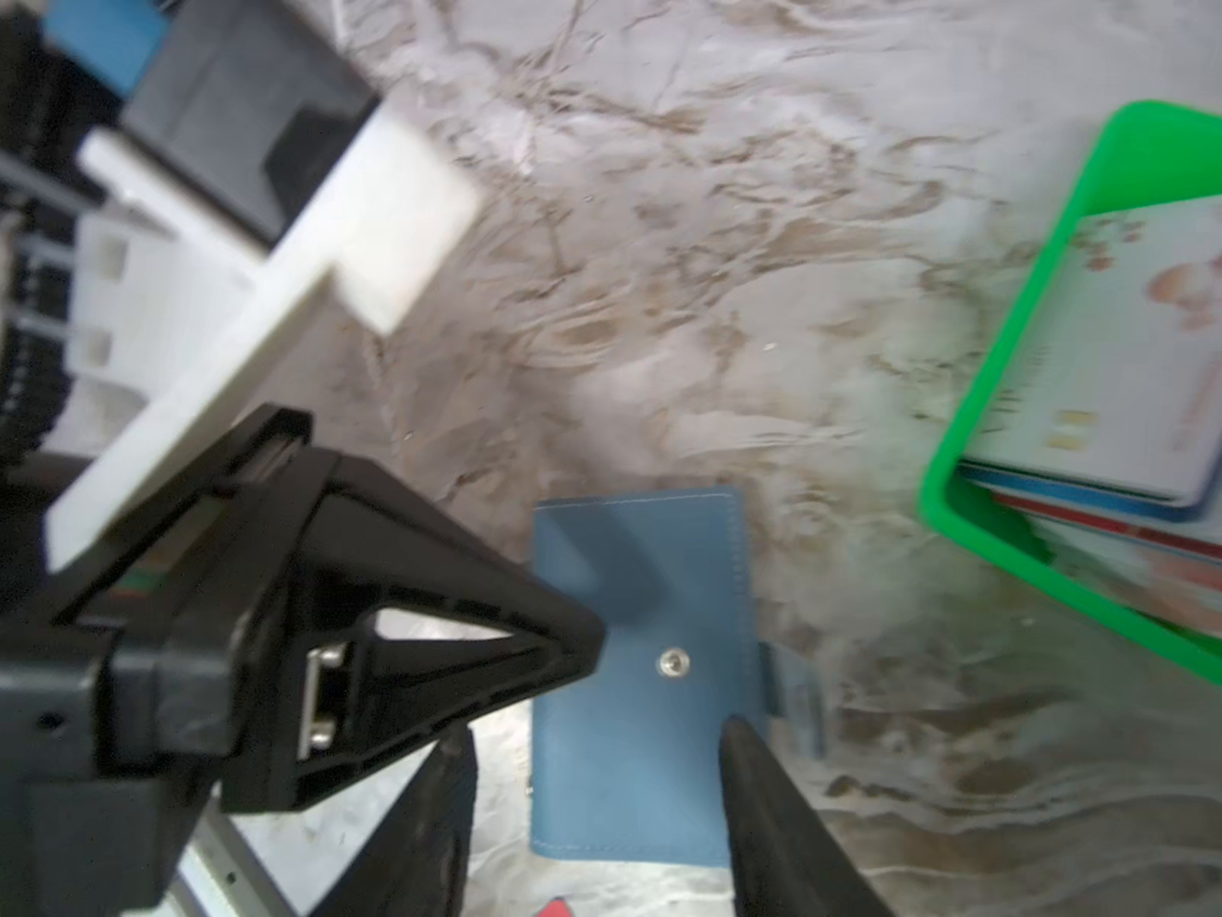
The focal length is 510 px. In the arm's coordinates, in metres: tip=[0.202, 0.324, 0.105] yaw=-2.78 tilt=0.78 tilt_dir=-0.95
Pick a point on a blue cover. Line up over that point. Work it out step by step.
Blue cover: pixel (648, 555)
Going straight down, the gripper lands at: (667, 687)
Error right in the image ≈ -0.002 m
Error up in the image ≈ 0.040 m
Image right, in the arm's axes = (cos(yaw), sin(yaw)) = (cos(-2.78), sin(-2.78)) = (-0.935, -0.354)
Image up, in the arm's axes = (-sin(yaw), cos(yaw)) = (0.354, -0.935)
Move = error right · image right + error up · image up = -0.002 · (-0.935, -0.354) + 0.040 · (0.354, -0.935) = (0.016, -0.037) m
Target = tip + move = (0.202, 0.324) + (0.016, -0.037) = (0.218, 0.287) m
Length of the move = √(0.016² + (-0.037)²) = 0.040 m
Lined up before the move (within 0.02 m)? 0.040 ≥ 0.02, so no
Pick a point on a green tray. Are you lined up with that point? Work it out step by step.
Green tray: pixel (1168, 150)
Going straight down, the gripper lands at: (667, 687)
Error right in the image ≈ 0.153 m
Error up in the image ≈ 0.143 m
Image right, in the arm's axes = (cos(yaw), sin(yaw)) = (cos(-2.78), sin(-2.78)) = (-0.935, -0.354)
Image up, in the arm's axes = (-sin(yaw), cos(yaw)) = (0.354, -0.935)
Move = error right · image right + error up · image up = 0.153 · (-0.935, -0.354) + 0.143 · (0.354, -0.935) = (-0.092, -0.188) m
Target = tip + move = (0.202, 0.324) + (-0.092, -0.188) = (0.110, 0.136) m
Length of the move = √((-0.092)² + (-0.188)²) = 0.209 m
Lined up (within 0.02 m)? 0.209 ≥ 0.02, so no
